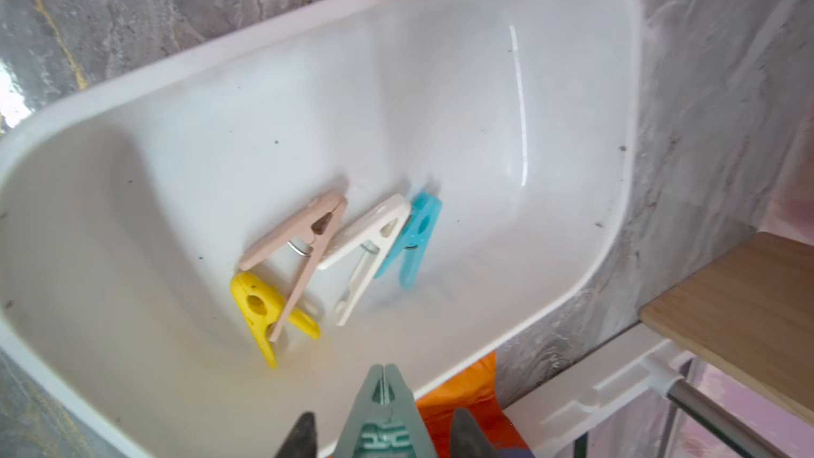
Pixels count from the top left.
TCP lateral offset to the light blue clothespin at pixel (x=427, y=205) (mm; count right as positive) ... +24
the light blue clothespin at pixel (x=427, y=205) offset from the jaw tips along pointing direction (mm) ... 125
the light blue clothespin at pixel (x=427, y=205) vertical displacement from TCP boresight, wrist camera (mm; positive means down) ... -4
